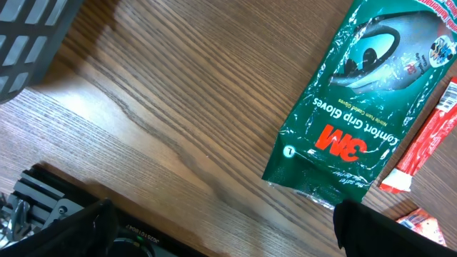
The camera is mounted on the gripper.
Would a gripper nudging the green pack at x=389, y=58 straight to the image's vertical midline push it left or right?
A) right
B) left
B

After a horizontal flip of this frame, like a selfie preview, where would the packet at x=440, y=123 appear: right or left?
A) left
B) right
A

